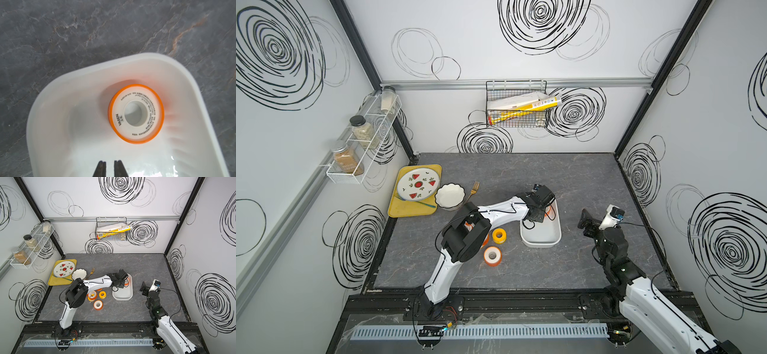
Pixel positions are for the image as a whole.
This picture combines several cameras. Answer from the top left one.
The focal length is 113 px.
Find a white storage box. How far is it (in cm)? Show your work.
Position in the image: (47, 97)
Edge pixels: (26, 126), (212, 126)
Span in the image = 212 − 26 = 186 px
Real span ≈ 16.8 cm
Depth = focal length × real span ÷ span in the image = 113 × 16.8 ÷ 186 = 10.2 cm
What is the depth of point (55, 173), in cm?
11.3
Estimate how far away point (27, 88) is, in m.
0.163
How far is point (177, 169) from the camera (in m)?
0.156
